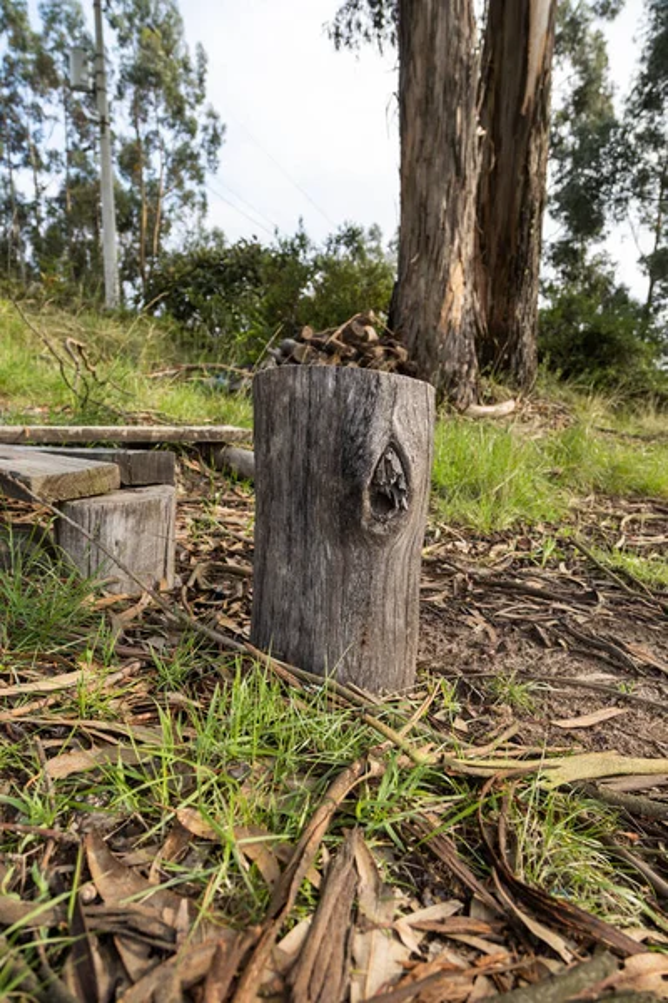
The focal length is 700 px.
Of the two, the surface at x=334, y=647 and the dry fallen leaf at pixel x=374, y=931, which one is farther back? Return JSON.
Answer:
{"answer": "surface at x=334, y=647"}
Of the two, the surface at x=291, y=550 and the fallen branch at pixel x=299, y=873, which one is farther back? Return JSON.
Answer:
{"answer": "surface at x=291, y=550"}
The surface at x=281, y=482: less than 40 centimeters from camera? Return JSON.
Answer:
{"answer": false}
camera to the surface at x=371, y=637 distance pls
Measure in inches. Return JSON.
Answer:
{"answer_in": 35.1}
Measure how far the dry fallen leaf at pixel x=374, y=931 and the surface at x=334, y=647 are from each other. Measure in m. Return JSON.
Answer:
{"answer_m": 0.325}
